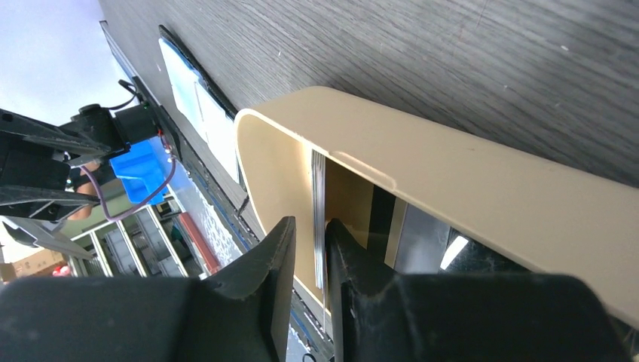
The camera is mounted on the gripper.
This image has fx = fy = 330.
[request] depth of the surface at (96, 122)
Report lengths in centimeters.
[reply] 52.6 cm
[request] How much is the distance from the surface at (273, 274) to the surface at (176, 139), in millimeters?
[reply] 529 mm
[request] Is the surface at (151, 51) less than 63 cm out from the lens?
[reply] yes
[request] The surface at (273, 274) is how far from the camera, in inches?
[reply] 3.3 in
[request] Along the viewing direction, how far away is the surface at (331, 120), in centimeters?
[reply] 11.8 cm
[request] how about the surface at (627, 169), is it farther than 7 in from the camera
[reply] no
